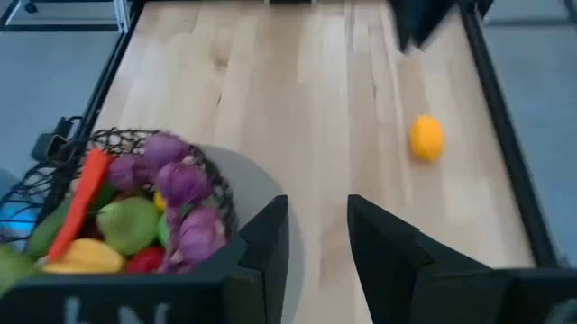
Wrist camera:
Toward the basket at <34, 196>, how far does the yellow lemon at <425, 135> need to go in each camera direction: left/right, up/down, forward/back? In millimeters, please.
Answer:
637 left / 99 down / 31 forward
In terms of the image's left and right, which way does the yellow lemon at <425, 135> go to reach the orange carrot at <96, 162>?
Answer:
left
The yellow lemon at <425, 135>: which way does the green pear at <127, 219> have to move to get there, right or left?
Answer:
right
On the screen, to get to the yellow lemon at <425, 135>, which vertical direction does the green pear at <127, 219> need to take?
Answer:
up
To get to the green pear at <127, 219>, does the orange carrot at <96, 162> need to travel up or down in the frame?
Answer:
down
